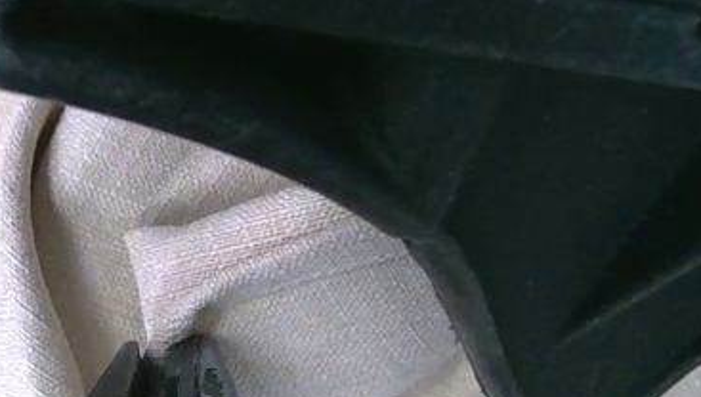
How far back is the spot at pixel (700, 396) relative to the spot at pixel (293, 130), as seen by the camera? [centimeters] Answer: 11.5 cm.
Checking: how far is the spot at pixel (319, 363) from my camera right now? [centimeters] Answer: 15.8 cm.
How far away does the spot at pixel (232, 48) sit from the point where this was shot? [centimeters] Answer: 5.8 cm.
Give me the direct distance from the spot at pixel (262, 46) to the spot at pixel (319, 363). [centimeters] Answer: 10.7 cm.
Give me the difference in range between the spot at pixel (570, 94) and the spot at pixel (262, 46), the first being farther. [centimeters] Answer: 2.2 cm.
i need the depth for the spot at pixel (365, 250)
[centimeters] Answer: 14.7 cm.
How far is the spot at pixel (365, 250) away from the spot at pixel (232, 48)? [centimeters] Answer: 9.2 cm.
